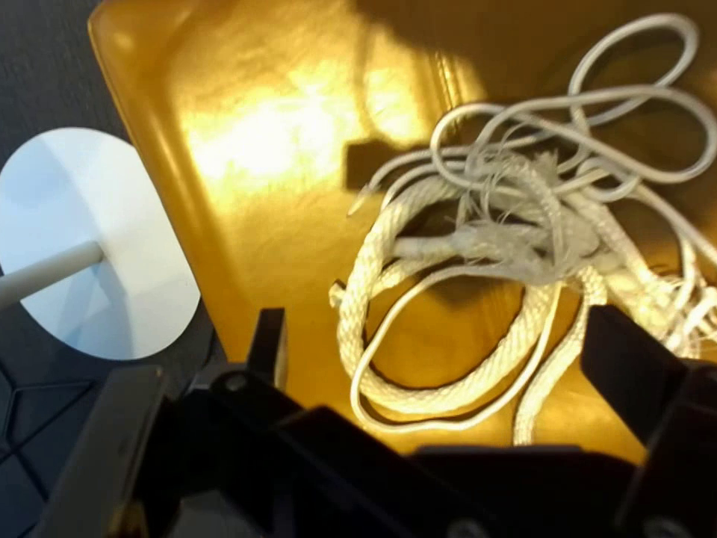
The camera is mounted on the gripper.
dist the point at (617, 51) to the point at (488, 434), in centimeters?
That's roughly 26.3 cm.
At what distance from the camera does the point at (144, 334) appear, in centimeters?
Around 136.2 cm.
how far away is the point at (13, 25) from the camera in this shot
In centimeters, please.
That's 120.6 cm.
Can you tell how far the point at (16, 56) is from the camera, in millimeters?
Looks like 1228 mm.
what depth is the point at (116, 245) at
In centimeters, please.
Its depth is about 129.7 cm.
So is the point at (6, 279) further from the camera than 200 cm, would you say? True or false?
False
